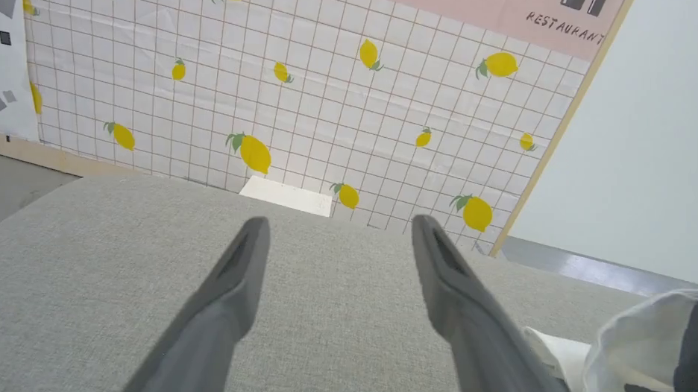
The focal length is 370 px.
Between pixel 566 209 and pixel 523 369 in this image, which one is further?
pixel 566 209

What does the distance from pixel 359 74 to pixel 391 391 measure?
2.347 ft

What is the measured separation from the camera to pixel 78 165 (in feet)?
3.139

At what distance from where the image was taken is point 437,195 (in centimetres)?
96.2

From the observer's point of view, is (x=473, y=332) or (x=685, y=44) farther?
(x=685, y=44)

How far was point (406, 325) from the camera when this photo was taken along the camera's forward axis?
1.010 ft

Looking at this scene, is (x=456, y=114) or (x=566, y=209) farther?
(x=566, y=209)

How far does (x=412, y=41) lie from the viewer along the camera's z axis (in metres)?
0.803

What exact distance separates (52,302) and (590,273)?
4.846ft

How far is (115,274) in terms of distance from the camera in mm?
271

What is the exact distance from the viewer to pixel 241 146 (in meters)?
0.917

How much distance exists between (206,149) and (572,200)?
1.076 m

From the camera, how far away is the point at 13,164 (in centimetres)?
95.0

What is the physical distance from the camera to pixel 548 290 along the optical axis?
16.67 inches

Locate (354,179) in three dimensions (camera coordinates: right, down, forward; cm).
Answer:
(1.3, -4.3, 95.1)

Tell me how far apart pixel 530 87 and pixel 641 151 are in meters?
0.502

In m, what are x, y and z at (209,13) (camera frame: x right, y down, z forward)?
(-0.305, -0.399, 0.780)
